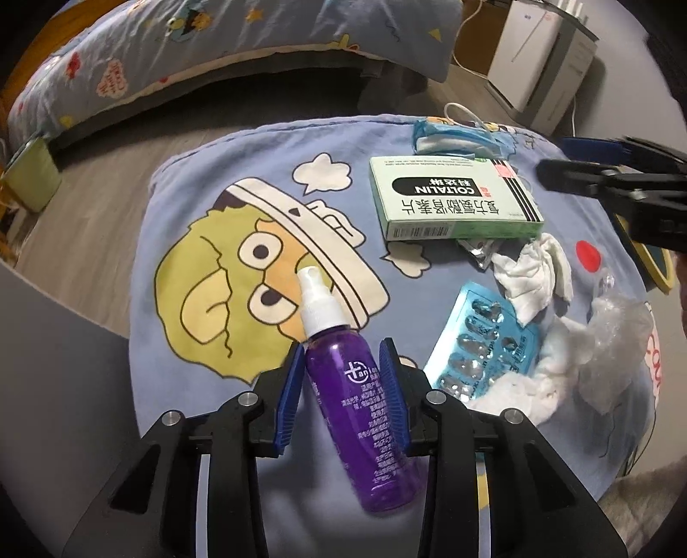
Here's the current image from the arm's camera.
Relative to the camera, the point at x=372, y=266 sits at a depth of 16cm.
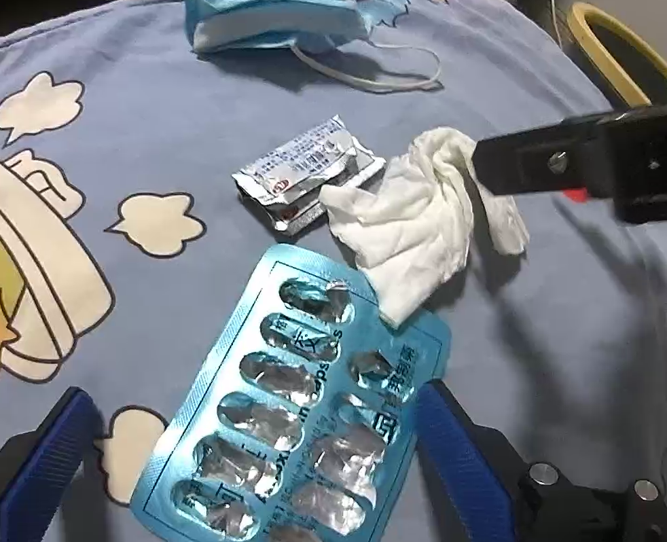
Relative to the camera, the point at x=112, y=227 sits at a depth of 13cm.
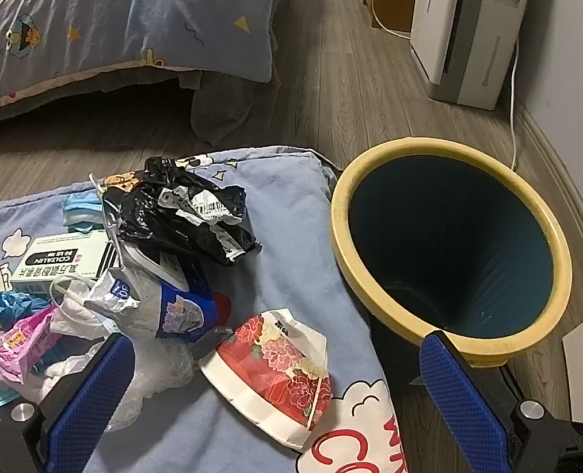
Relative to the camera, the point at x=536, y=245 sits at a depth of 33cm.
